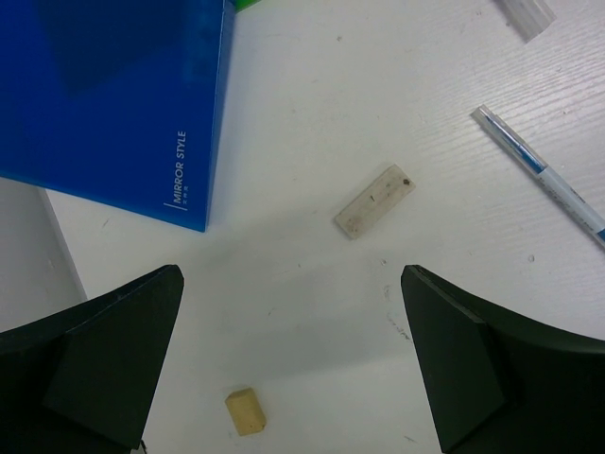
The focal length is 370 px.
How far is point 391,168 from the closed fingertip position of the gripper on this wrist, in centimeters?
12.4

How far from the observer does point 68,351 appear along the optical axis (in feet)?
0.260

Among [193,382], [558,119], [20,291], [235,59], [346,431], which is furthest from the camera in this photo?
[20,291]

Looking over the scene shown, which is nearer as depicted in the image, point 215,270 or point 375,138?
point 375,138

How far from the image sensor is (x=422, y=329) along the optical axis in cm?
12.7

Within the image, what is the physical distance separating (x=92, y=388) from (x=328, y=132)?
20.6 centimetres

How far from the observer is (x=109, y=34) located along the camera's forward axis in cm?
27.6

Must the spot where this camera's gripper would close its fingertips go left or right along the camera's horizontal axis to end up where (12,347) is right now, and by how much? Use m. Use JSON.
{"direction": "left", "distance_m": 0.049}

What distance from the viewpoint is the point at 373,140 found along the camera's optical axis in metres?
0.245

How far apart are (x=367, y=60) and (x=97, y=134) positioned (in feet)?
0.710

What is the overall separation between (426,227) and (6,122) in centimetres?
36.5

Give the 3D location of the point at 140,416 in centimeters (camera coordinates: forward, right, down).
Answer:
(11.3, -5.1, 5.7)

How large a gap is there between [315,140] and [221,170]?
0.075m

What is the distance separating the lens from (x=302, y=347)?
282 mm

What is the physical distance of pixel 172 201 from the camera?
27.5cm

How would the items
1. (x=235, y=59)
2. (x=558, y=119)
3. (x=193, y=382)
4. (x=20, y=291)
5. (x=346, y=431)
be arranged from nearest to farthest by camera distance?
(x=558, y=119) < (x=235, y=59) < (x=346, y=431) < (x=193, y=382) < (x=20, y=291)

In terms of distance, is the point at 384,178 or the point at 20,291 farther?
the point at 20,291

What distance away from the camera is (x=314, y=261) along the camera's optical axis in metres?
0.269

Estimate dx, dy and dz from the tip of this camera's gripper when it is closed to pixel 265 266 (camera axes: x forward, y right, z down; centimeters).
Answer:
(13.0, -2.4, 0.9)

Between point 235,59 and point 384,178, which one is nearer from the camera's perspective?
point 384,178

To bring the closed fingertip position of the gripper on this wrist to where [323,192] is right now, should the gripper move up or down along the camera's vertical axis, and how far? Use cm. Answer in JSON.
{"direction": "up", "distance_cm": 4.4}

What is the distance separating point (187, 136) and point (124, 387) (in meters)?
0.198

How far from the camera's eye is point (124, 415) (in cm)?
10.3

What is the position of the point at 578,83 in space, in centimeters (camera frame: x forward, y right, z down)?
(21.0, 15.8, -8.6)

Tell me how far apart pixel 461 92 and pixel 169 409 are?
34.1cm

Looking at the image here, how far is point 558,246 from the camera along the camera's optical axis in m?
0.226

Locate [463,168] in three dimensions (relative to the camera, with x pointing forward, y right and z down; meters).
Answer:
(0.234, 0.101, -0.040)
